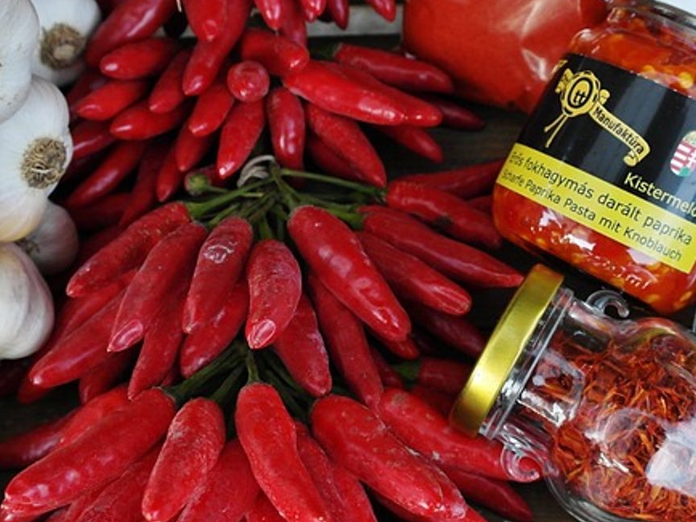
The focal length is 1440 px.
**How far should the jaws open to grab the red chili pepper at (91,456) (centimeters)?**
1.3 centimeters

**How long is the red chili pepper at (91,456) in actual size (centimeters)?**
4.8 centimeters

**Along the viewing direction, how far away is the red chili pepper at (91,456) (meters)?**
0.336 meters

